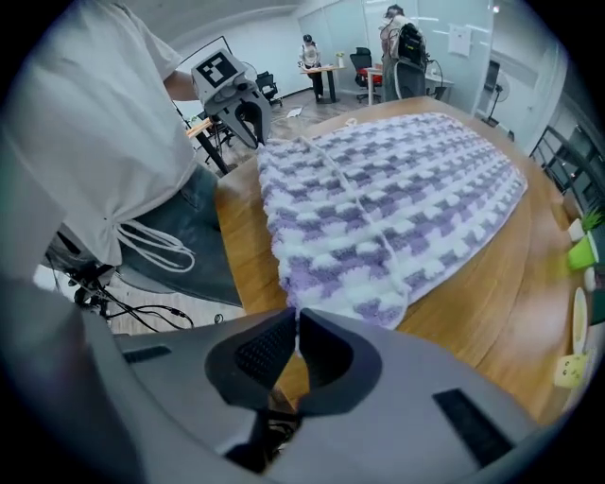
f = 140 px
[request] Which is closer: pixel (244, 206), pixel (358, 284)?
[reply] It's pixel (358, 284).
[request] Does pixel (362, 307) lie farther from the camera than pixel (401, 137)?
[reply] no
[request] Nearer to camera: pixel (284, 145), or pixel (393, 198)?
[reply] It looks like pixel (393, 198) is nearer.
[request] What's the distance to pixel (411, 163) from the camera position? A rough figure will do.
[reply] Estimated at 7 inches.
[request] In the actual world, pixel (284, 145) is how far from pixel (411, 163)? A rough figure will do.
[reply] Straight line: 10 inches.
